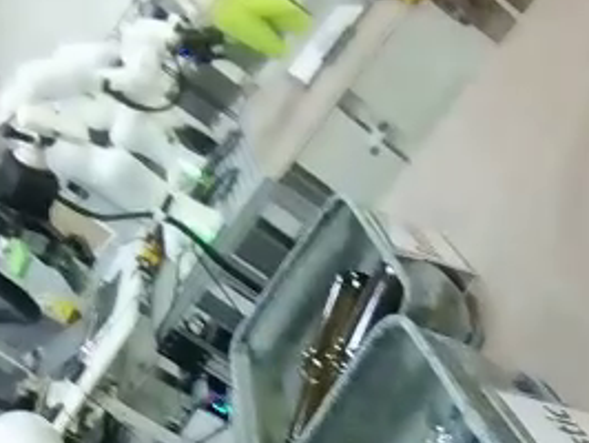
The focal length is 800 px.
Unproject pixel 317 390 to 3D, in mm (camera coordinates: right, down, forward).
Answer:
(21, 155, 728)

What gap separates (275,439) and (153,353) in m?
1.736

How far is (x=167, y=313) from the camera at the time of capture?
2.339 meters

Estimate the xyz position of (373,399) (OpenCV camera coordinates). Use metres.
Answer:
(0.054, 0.121, 0.540)

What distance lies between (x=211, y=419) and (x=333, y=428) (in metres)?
2.016

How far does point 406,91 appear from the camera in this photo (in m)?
2.437

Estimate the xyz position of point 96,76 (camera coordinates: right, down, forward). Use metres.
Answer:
(-0.616, -0.463, 2.454)

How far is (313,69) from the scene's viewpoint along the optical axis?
96.56 inches

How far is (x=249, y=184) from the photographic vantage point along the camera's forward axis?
2.299m

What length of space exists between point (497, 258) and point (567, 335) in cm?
15.4

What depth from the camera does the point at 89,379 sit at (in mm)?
2318

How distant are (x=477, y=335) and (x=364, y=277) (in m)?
0.173

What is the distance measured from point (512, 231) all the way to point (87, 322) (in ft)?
7.836

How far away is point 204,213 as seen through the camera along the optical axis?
232.8 centimetres

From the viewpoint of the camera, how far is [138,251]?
2739 millimetres

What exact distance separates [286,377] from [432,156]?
310 mm

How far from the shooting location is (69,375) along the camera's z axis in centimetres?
252.7

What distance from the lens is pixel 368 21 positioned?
7.484 feet
